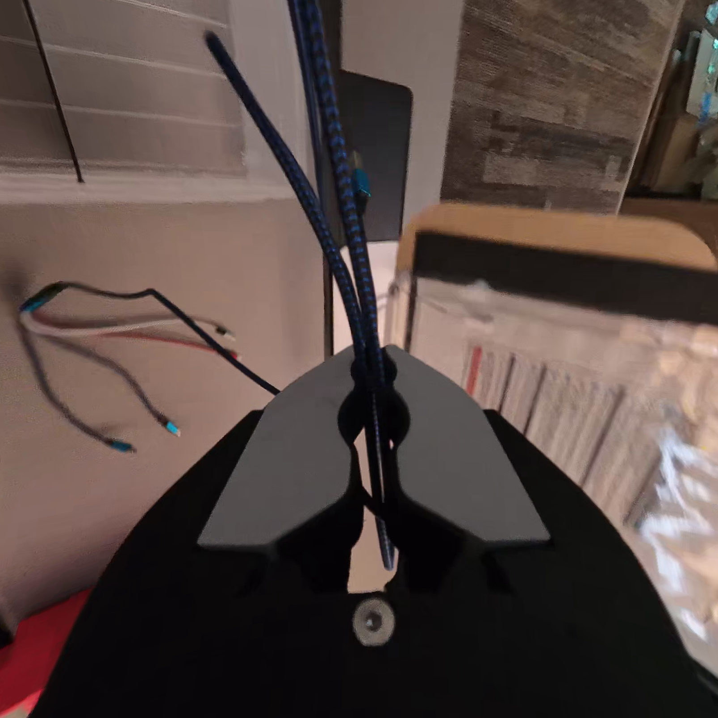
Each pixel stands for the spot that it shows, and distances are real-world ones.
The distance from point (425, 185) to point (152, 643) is 52 cm.
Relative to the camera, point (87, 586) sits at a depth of 43 cm.
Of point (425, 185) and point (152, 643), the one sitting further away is point (425, 185).
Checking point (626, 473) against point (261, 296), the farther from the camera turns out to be point (261, 296).
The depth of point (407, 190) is 46 cm.
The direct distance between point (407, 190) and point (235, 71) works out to 34 cm.
